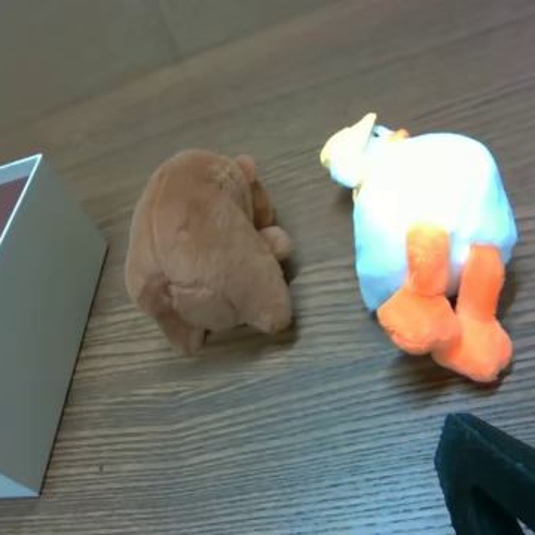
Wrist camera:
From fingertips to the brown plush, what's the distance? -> approx. 145mm
